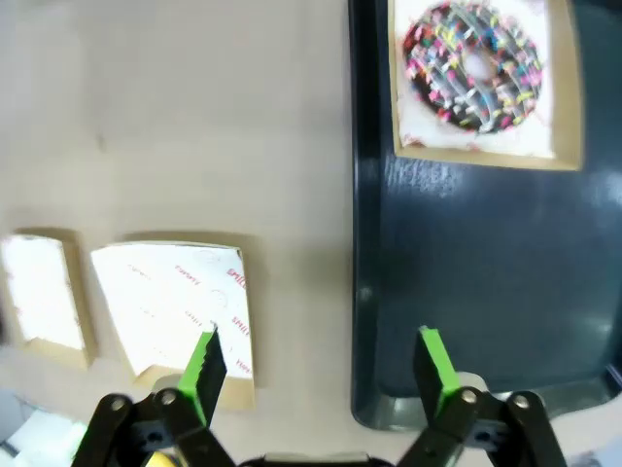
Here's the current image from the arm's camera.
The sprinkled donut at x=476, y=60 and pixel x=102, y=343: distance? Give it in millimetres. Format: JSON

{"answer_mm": 418}

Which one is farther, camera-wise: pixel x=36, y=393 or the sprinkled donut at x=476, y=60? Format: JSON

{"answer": "pixel x=36, y=393"}

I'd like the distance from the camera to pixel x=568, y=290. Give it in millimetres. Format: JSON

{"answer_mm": 240}

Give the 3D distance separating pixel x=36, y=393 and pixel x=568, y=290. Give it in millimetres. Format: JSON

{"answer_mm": 668}

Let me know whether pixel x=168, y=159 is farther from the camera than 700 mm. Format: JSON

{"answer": false}

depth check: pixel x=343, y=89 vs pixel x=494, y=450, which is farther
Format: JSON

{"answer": "pixel x=343, y=89"}

